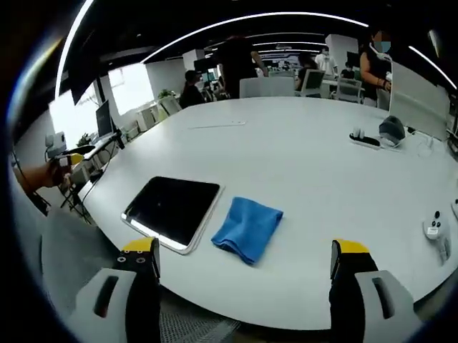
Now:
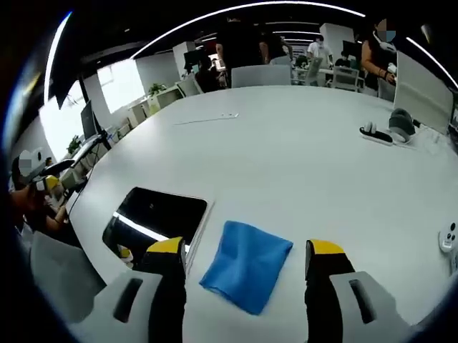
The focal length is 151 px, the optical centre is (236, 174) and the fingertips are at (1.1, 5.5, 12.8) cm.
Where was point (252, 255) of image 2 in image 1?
[252, 220]
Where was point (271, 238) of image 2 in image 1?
[267, 209]
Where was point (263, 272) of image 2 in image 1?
[260, 231]
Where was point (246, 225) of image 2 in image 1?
[249, 200]
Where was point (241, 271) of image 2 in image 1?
[244, 231]
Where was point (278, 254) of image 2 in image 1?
[270, 219]
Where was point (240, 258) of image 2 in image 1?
[244, 222]
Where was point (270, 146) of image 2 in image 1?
[269, 147]
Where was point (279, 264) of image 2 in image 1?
[271, 227]
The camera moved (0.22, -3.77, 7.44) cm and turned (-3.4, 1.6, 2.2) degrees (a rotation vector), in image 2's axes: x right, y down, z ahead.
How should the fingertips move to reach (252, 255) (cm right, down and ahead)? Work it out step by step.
Same point in image 1: (252, 220)
Lens distortion: too large to triangulate
Depth by eye ~ 15.2 cm
Right of the camera ~ 1.7 cm
Down from the camera ~ 9.2 cm
Offset = (right, down, depth) - fingertips = (1.7, 9.2, 15.2) - (1.1, 5.5, 12.8) = (0.6, 3.7, 2.4) cm
Is that point where the fingertips would close? no
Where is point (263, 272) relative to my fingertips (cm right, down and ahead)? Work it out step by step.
Same point in image 1: (260, 231)
Lens distortion: too large to triangulate
Depth by eye ~ 13.7 cm
Right of the camera ~ 2.9 cm
Down from the camera ~ 10.7 cm
Offset = (right, down, depth) - fingertips = (2.9, 10.7, 13.7) - (1.1, 5.5, 12.8) = (1.8, 5.2, 0.9) cm
Is that point where the fingertips would close? no
